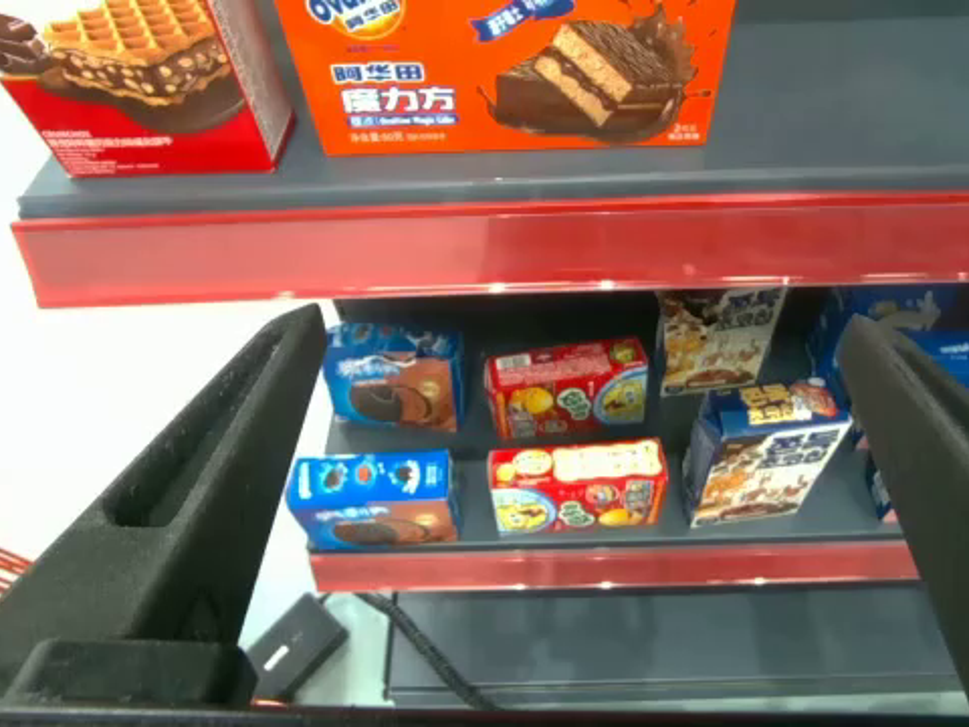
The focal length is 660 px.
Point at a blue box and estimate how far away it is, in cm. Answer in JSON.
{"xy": [370, 501], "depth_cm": 51.5}
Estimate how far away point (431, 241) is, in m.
0.267
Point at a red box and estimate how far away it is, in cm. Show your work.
Position in the image: (562, 390)
Edge pixels: (490, 398), (645, 379)
Apparent size = sqrt((645 - 490)**2 + (398 - 379)**2) = 156 px
True size ~ 13.0 cm
Distance = focal length * true size / apparent size = 660 * 13.0 / 156 = 55.0 cm
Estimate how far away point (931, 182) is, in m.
0.269
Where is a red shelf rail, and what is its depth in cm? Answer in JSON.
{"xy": [705, 241], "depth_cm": 27.0}
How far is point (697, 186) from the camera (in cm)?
26.1
